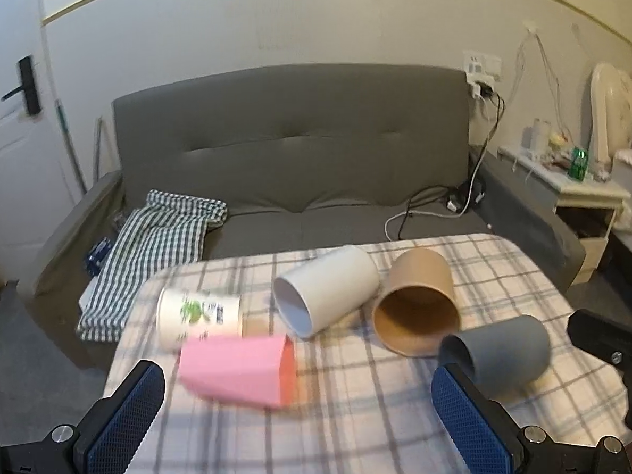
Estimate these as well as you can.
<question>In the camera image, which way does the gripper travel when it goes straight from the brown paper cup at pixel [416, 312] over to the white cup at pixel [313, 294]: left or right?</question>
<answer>left</answer>
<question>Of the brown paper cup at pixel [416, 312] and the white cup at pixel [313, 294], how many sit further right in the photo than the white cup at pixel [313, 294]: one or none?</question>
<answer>one</answer>
